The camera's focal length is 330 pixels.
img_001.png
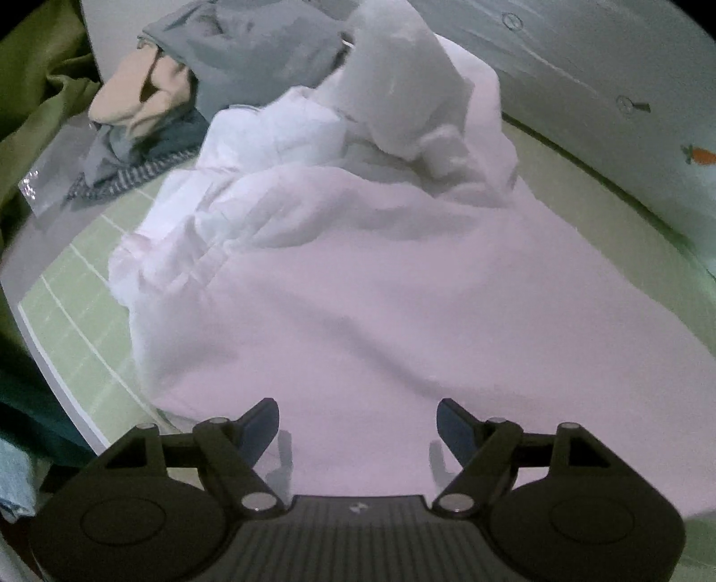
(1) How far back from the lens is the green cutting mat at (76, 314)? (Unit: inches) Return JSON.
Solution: {"answer_in": 8.3}
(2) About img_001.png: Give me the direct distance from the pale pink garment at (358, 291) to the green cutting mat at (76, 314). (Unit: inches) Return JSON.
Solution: {"answer_in": 9.4}
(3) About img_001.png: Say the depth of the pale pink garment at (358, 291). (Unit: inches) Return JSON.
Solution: {"answer_in": 9.3}
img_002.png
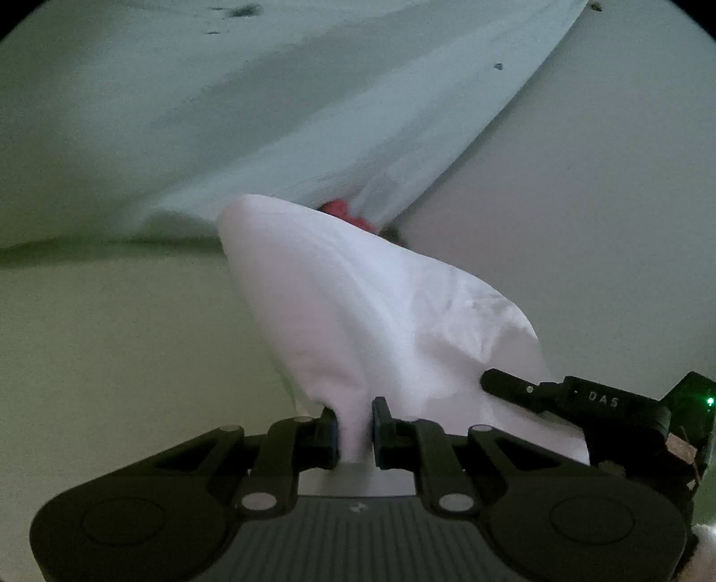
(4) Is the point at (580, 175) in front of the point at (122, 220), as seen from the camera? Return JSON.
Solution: {"answer": false}
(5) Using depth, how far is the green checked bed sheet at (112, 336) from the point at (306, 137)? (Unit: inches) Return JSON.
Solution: {"answer_in": 13.0}
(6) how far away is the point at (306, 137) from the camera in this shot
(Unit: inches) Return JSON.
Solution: {"answer_in": 15.1}
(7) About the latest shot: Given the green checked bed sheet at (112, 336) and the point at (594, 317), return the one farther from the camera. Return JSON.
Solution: {"answer": "point at (594, 317)"}
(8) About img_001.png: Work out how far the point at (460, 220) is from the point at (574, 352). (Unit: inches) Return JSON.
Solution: {"answer_in": 5.8}
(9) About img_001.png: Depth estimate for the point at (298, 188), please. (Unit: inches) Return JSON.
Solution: {"answer_in": 10.3}
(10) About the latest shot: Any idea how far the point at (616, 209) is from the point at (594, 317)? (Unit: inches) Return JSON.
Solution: {"answer_in": 7.4}
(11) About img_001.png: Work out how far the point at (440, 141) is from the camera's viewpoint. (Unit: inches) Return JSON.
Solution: {"answer_in": 10.5}
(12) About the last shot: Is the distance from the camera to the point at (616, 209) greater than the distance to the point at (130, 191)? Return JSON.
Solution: {"answer": true}
